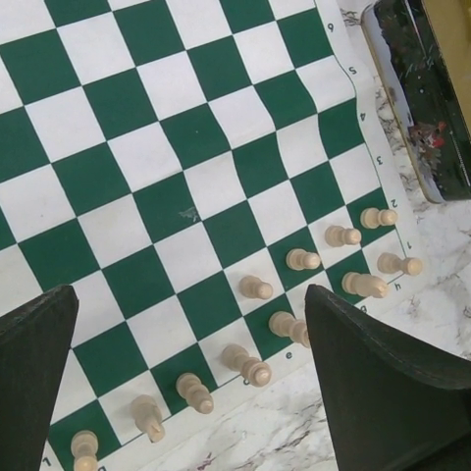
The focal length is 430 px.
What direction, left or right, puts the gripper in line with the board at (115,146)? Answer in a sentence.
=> To line up with the board at (115,146), the gripper must shift left.
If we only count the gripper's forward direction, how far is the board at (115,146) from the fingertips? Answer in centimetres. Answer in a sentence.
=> The approach depth from the fingertips to the board at (115,146) is about 13.9cm.
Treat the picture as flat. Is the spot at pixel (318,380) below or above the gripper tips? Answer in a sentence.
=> In the picture, the spot at pixel (318,380) is below the gripper tips.
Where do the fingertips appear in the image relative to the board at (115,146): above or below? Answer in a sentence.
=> The fingertips appear below the board at (115,146) in the image.
